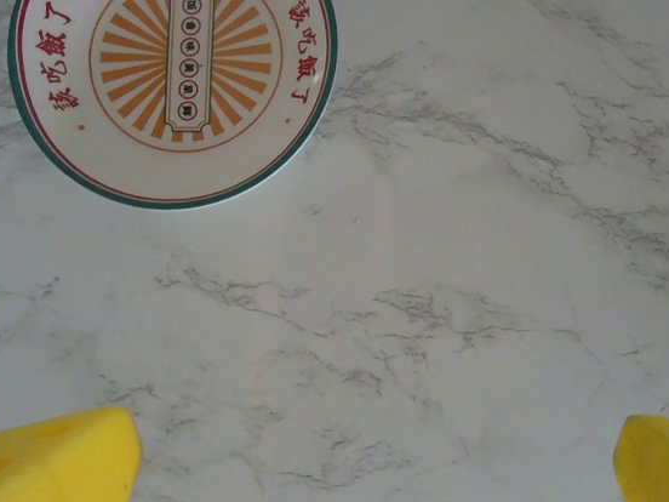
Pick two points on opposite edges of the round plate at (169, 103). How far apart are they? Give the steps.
Real span ≈ 18.6 cm
Opposite edges: (17, 104), (325, 104)
Span in the image = 325 − 17 = 308 px
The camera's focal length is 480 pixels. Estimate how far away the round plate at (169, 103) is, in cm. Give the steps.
Depth = focal length × real span / span in the image = 480 × 18.6 / 308 = 29.0 cm
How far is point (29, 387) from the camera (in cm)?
29.7
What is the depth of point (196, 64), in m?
0.307
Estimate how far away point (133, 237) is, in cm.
30.3
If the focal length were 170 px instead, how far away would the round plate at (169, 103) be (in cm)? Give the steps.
Depth = focal length × real span / span in the image = 170 × 18.6 / 308 = 10.3 cm
